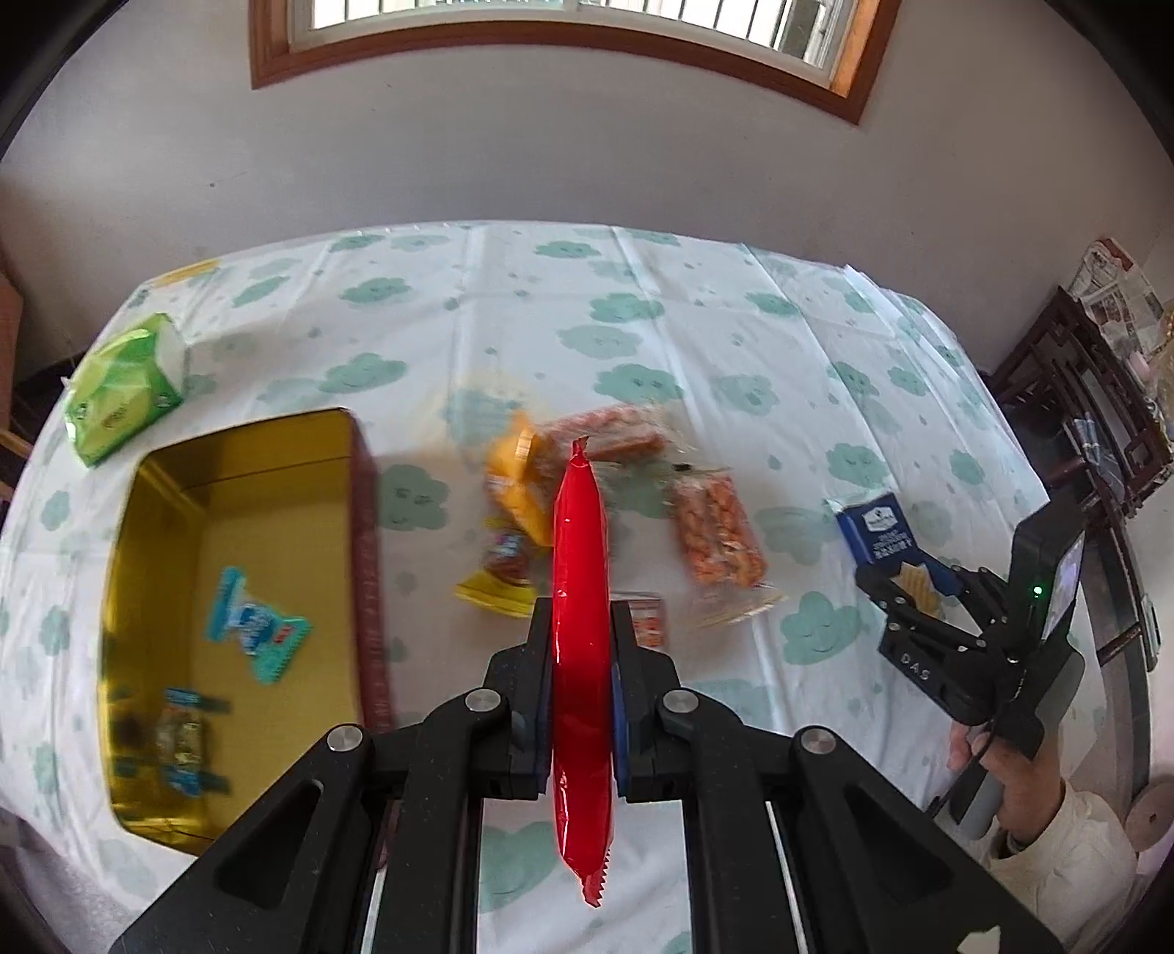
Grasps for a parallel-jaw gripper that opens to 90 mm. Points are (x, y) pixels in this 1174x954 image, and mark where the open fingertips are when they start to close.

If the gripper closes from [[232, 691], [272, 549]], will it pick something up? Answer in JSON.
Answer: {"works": true}

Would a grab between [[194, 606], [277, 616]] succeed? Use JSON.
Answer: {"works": false, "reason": "finger_hits_object"}

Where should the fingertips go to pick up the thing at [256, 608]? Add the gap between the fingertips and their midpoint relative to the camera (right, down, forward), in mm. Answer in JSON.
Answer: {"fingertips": [[229, 684], [281, 558]], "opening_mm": 82, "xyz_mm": [-185, 68, 197]}

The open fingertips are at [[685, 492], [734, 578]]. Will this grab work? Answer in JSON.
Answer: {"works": false, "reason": "too_narrow"}

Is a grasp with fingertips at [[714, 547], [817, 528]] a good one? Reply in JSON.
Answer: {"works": false, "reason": "finger_hits_object"}

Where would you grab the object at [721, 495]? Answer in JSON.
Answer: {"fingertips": [[649, 550], [759, 514]]}

